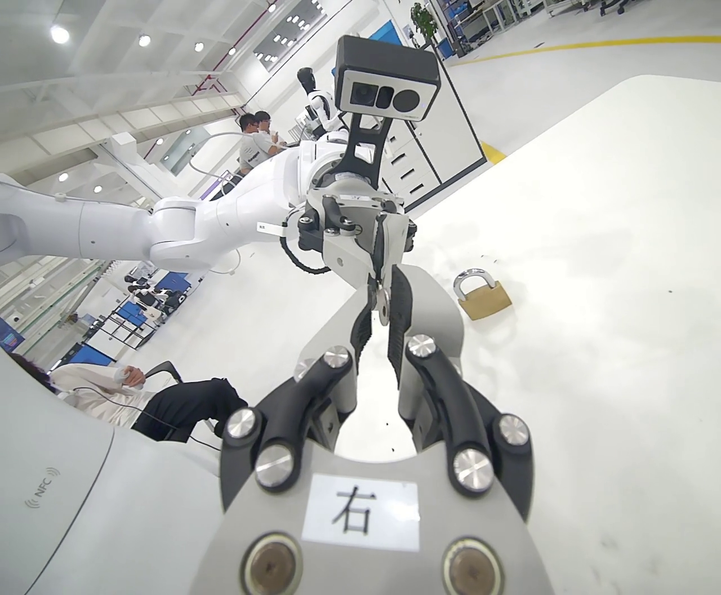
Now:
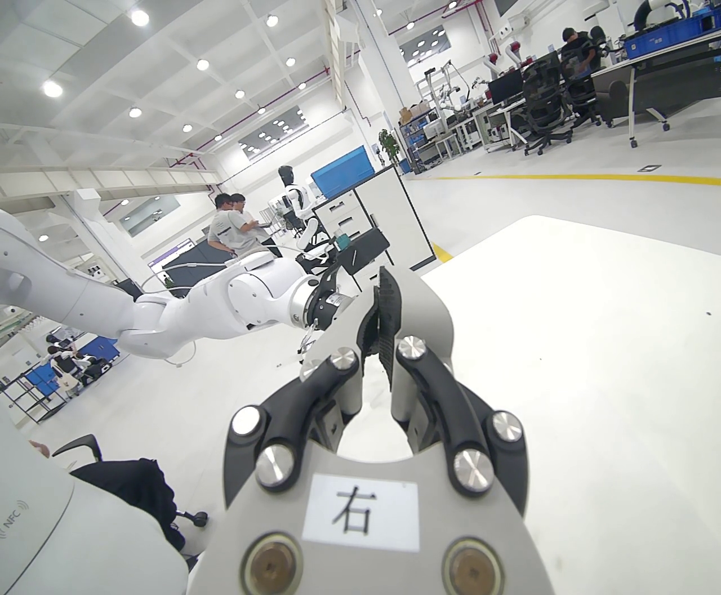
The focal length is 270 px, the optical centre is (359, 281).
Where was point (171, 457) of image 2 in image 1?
[243, 373]
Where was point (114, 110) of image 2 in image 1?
[124, 43]
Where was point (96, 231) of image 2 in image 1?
[141, 175]
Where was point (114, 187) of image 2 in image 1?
[145, 127]
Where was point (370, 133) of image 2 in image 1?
[400, 12]
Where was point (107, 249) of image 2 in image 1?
[156, 191]
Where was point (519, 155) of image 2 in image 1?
[593, 16]
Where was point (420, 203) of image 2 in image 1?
[466, 93]
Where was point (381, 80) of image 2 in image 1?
out of view
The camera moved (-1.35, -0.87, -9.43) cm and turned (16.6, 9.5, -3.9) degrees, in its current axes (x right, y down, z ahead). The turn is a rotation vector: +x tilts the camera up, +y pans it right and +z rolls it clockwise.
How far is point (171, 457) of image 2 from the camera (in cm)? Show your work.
Same point in image 1: (243, 373)
Lens distortion: too large to triangulate
Estimated depth ≈ 186.8 cm
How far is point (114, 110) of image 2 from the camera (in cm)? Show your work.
Same point in image 1: (124, 43)
Lens distortion: too large to triangulate
Estimated depth ≈ 381.3 cm
